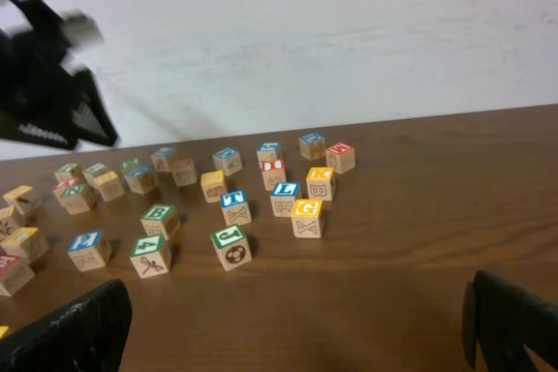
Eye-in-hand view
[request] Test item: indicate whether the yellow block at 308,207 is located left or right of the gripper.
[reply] Hmm, right.
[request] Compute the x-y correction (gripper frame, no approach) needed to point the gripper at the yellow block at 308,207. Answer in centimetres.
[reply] It's 1.5cm to the right and 9.8cm down.
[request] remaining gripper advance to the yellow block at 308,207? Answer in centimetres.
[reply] It's 24.2cm.
